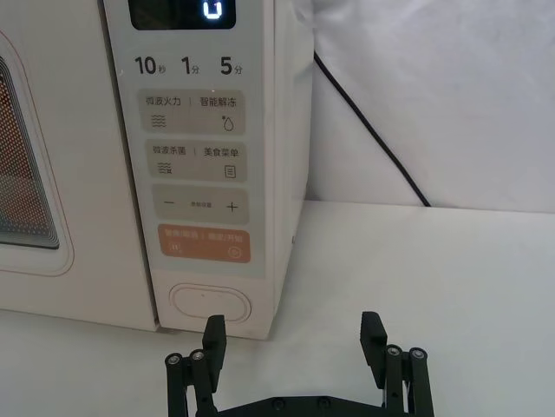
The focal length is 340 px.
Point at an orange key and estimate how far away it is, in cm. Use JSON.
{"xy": [204, 242], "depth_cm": 21.0}
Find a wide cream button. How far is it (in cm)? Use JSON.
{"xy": [212, 304], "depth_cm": 23.1}
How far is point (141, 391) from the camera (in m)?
0.219
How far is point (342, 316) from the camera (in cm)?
28.4
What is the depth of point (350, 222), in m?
0.434
